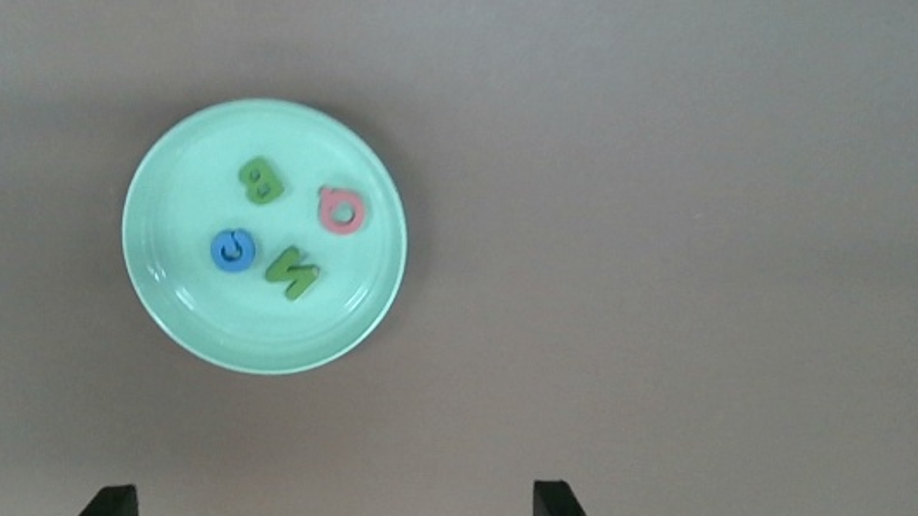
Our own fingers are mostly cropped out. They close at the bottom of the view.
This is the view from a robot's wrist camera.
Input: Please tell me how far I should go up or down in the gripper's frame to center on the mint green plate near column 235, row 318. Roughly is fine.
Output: 0.03m down
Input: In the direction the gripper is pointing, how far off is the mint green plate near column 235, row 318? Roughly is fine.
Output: 0.34m
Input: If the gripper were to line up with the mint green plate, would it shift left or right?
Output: left
